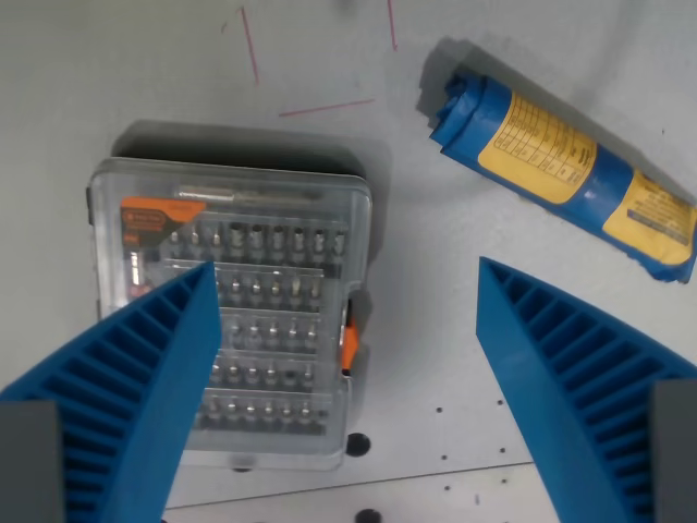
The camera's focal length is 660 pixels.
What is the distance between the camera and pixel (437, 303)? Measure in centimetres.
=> 36.3 centimetres
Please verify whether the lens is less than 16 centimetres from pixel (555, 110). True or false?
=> False
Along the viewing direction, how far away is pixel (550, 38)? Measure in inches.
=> 11.9 inches
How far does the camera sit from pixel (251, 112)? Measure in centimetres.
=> 31.5 centimetres
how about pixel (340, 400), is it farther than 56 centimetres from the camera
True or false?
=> False
